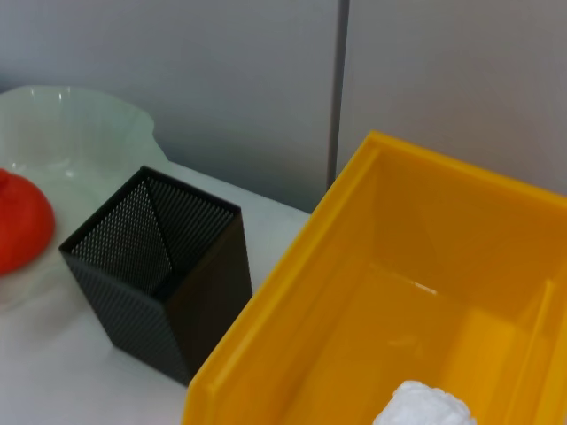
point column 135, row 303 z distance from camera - 28.2 cm
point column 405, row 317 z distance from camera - 37.6 cm
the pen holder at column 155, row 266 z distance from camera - 37.2 cm
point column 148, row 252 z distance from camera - 35.9 cm
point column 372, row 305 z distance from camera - 38.3 cm
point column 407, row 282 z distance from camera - 39.4 cm
